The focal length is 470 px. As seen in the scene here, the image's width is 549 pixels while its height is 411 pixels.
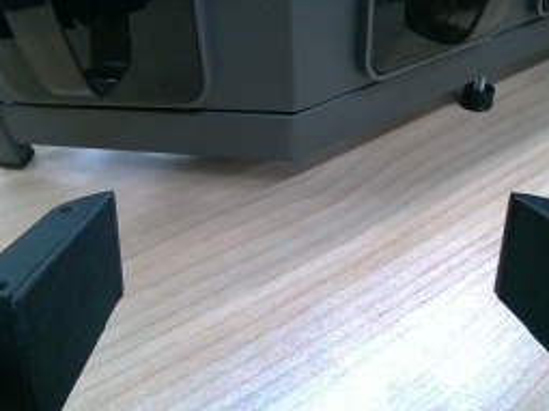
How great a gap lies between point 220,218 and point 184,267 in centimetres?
3.0

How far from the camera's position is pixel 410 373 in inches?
5.67

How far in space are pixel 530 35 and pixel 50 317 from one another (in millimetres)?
277

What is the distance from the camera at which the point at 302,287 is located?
17.0 cm

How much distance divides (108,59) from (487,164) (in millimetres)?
176

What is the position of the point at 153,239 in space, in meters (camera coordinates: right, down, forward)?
(-0.049, 0.014, 0.189)

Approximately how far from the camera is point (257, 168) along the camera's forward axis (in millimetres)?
224

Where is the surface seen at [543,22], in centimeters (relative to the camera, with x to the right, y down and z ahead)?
(14.9, -10.1, 25.6)

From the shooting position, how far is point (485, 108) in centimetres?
25.9

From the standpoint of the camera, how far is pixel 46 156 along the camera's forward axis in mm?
234

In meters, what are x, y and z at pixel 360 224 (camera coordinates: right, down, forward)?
(0.035, 0.008, 0.194)

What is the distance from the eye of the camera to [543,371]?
14.4 cm

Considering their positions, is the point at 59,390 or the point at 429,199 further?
the point at 429,199

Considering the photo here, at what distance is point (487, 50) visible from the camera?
0.782 ft

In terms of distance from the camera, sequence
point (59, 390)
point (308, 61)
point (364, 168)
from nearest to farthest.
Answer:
point (59, 390), point (308, 61), point (364, 168)

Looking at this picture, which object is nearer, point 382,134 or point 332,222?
point 332,222

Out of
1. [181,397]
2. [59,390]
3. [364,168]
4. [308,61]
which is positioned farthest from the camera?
[364,168]

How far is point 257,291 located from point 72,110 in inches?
4.38

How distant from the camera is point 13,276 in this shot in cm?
6.9

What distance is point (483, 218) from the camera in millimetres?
196

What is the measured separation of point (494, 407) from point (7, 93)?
0.710 ft

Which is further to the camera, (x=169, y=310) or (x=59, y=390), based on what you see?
(x=169, y=310)

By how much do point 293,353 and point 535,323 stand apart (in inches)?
3.09
